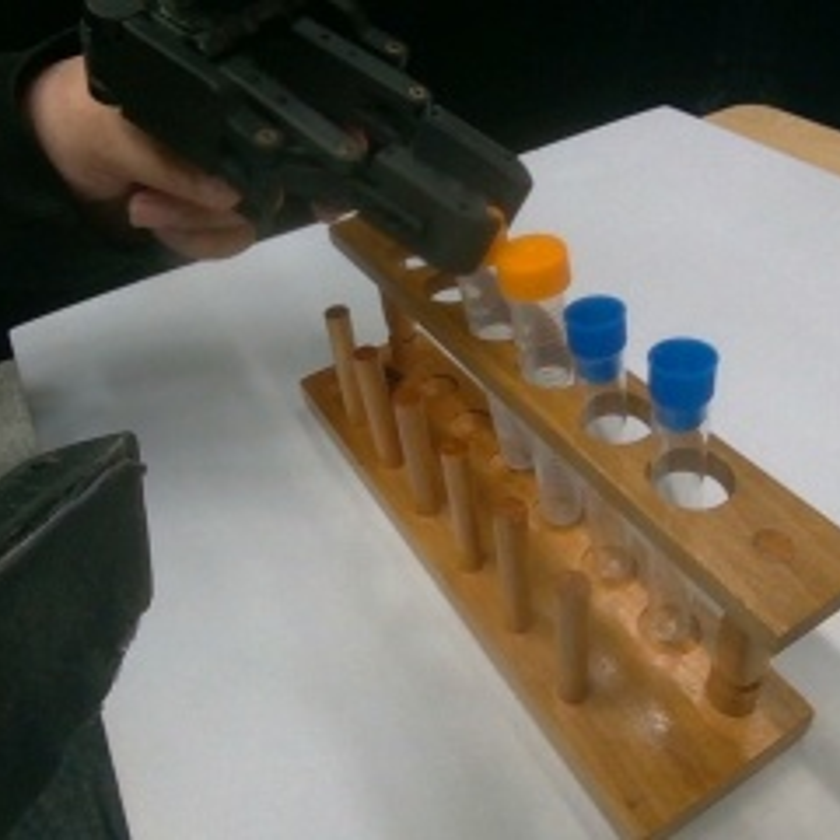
Would shoving the wooden rack at [666, 719] leftward bring it closer to the middle of the picture? yes
Say the wooden rack at [666, 719] is blown leftward. Does it drift toward the edge or the middle of the image? the middle
